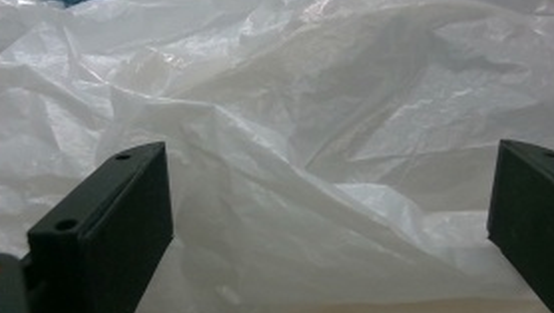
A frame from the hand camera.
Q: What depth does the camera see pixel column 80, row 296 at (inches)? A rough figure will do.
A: It's about 3 in away.
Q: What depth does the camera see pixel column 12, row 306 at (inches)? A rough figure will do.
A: It's about 2 in away.
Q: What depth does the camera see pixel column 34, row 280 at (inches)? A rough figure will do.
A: It's about 3 in away.
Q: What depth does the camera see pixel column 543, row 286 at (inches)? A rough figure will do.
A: It's about 3 in away.
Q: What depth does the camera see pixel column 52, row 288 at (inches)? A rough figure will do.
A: It's about 3 in away.
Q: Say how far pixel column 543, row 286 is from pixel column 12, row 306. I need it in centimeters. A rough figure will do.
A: Just about 9 cm.
